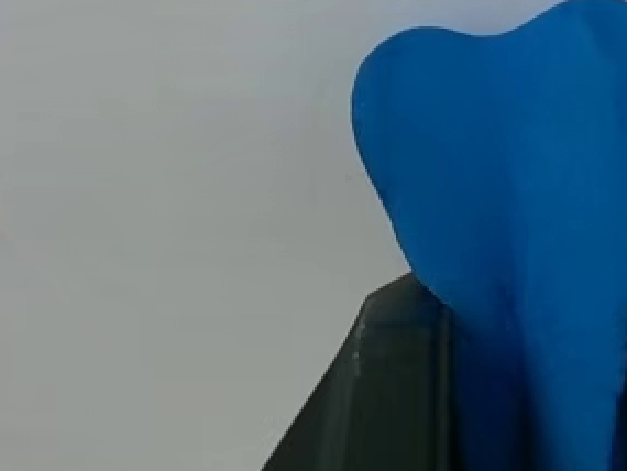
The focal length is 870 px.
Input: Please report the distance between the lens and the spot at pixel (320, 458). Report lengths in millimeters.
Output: about 68 millimetres
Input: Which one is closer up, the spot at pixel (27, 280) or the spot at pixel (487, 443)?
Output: the spot at pixel (487, 443)
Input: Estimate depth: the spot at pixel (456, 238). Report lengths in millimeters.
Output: about 85 millimetres
